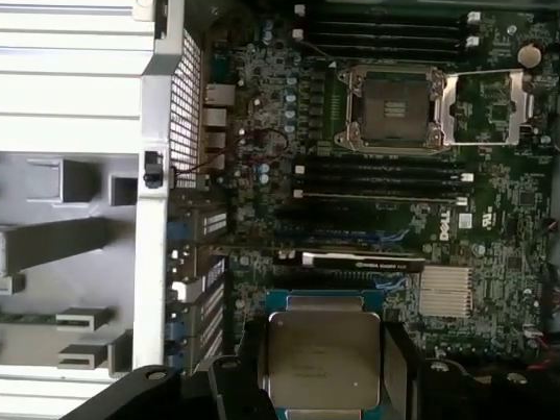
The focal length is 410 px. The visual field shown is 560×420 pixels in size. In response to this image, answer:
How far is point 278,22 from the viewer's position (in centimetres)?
36.2

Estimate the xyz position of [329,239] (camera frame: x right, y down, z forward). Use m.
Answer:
(0.044, 0.026, 0.367)

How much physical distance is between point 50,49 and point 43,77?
0.091 feet

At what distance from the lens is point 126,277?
0.397m

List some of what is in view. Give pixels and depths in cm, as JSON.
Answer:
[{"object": "cpu", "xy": [323, 361], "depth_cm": 15.7}]

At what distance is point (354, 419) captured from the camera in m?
0.158

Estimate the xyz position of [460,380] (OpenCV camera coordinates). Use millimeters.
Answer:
(44, 42, 98)

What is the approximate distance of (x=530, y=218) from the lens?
1.180 ft

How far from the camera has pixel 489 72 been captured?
0.354 meters

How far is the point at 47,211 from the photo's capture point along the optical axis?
398 millimetres

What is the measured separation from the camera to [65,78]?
1.304 ft

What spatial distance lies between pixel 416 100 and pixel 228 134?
16.7 cm

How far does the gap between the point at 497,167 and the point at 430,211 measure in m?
0.072

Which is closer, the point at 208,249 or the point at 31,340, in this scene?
the point at 208,249

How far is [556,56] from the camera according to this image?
0.352m

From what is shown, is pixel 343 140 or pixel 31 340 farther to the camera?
pixel 31 340

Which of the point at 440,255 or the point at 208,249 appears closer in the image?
the point at 208,249

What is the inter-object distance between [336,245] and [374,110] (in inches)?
5.10
